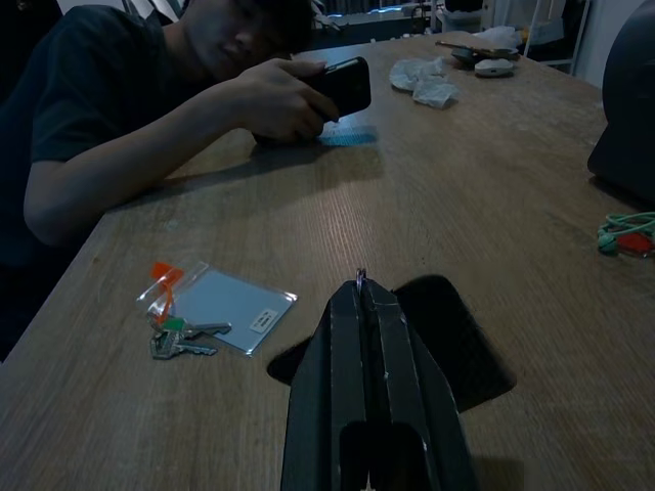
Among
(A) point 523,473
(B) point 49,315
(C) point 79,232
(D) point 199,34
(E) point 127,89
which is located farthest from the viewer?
(D) point 199,34

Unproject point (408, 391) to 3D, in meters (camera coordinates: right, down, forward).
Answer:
(0.014, 0.024, 0.070)

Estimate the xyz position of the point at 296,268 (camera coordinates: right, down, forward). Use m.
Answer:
(-0.025, 0.016, 0.350)

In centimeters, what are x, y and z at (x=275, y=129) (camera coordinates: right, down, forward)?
(-6.2, -14.7, 50.4)

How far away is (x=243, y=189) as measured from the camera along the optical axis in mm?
477

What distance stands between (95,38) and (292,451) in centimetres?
64.8

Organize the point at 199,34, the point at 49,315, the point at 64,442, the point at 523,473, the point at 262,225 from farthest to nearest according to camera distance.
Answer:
the point at 199,34 > the point at 262,225 > the point at 49,315 > the point at 64,442 > the point at 523,473

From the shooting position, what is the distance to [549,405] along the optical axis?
8.93 inches

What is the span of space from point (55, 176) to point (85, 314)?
0.22m

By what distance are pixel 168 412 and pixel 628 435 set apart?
0.25 meters

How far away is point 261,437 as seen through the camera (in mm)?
231

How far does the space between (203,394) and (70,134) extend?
0.41m

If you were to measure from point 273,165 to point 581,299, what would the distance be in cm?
36.7

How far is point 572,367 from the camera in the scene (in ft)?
0.80

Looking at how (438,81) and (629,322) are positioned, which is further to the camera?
(438,81)

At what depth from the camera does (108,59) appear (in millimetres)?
551

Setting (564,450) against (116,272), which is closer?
(564,450)

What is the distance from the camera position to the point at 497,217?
0.38 m

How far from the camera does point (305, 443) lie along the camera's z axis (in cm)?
6.4

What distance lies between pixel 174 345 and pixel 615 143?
0.40 m

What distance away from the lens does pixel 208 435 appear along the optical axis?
0.24 meters

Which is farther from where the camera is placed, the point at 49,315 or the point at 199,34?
the point at 199,34

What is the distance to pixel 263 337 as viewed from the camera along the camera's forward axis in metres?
0.29
